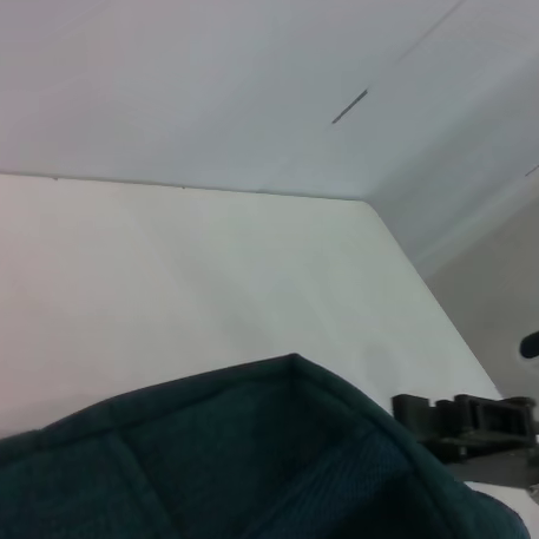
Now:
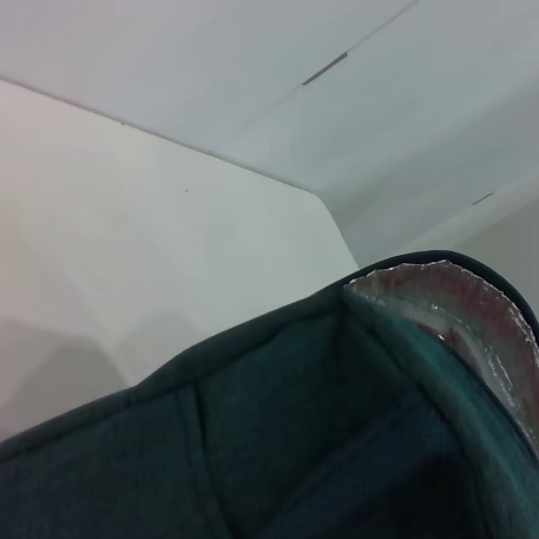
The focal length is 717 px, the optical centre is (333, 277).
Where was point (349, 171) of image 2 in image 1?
[389, 176]
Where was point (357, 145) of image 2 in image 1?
[393, 155]
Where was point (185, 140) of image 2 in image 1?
[237, 184]
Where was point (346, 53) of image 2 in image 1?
[366, 91]
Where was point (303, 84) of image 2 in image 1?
[333, 122]
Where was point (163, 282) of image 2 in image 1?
[230, 317]
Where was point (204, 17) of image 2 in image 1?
[238, 96]
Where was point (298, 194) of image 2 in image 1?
[345, 204]
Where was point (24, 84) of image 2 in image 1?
[102, 173]
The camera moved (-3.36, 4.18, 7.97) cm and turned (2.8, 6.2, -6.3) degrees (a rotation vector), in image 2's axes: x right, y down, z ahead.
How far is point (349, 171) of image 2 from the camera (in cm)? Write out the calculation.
Match in image 1: (389, 176)
Lens distortion: small
Corrected for the turn = (389, 176) rotated by (-2.8, -6.2, 6.3) degrees = (320, 214)
Parallax in y = 214 − 171 = 43 px
Pixels from centre = 214 − 277 = -63 px
Depth = (focal length × move down − pixels from centre × move ahead) ÷ parallax = (717 × 4.18 − (-63) × 7.97) ÷ 43 = (2997.06 − (-502.11)) ÷ 43 = 3499.17 ÷ 43 = 81.4 cm
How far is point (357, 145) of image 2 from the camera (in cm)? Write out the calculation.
Match in image 1: (393, 155)
Lens distortion: small
Corrected for the turn = (393, 155) rotated by (-2.8, -6.2, 6.3) degrees = (326, 194)
Parallax in y = 194 − 145 = 49 px
Pixels from centre = 194 − 277 = -83 px
Depth = (focal length × move down − pixels from centre × move ahead) ÷ parallax = (717 × 4.18 − (-83) × 7.97) ÷ 49 = (2997.06 − (-661.51)) ÷ 49 = 3658.57 ÷ 49 = 74.7 cm
